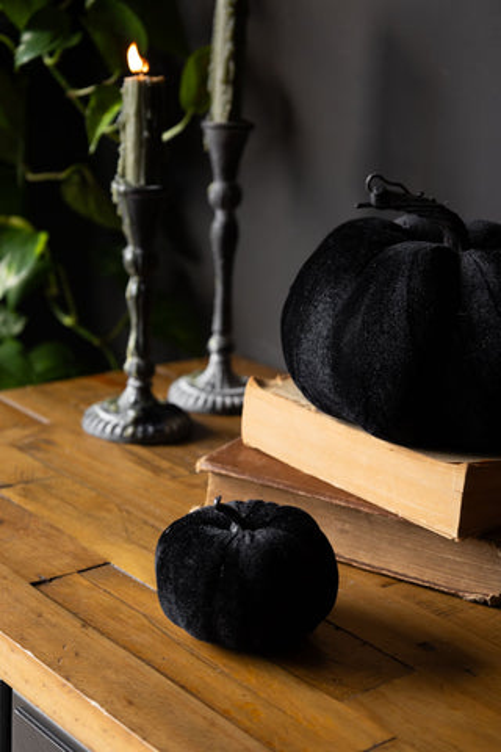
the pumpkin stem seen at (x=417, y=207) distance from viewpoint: 39 inches
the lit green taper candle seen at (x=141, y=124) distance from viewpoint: 46 inches
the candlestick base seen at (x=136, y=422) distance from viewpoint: 49 inches
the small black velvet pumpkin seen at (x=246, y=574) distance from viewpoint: 36 inches
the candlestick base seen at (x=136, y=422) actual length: 3 inches
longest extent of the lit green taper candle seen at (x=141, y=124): 4 inches
